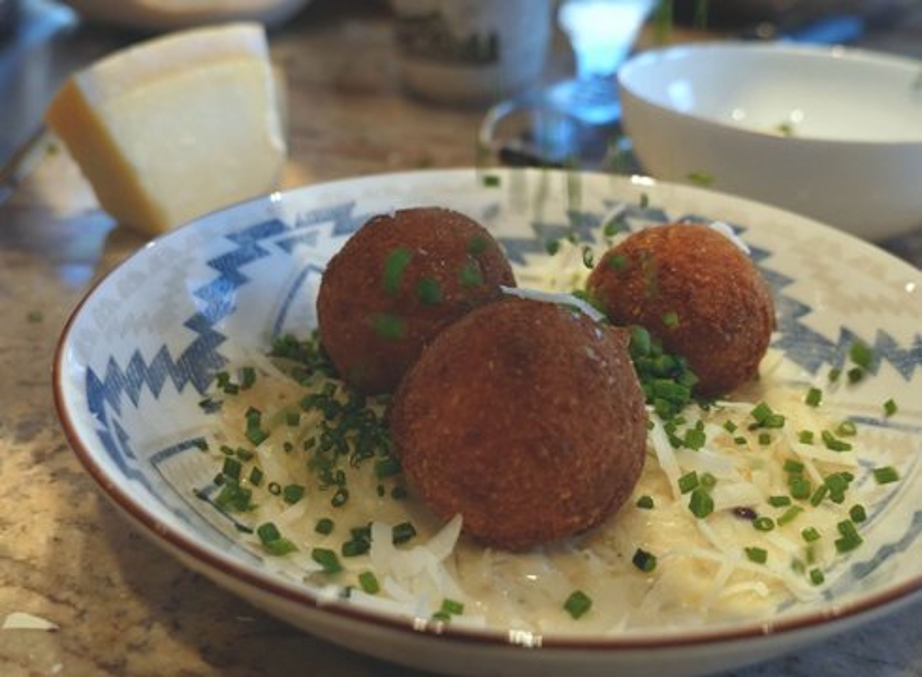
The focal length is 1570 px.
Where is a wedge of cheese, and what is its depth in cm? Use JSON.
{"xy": [175, 125], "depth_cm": 53.0}
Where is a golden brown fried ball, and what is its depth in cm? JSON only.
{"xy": [522, 424], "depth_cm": 33.5}
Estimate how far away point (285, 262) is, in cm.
44.1
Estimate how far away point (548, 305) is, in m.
0.351
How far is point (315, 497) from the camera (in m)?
0.364
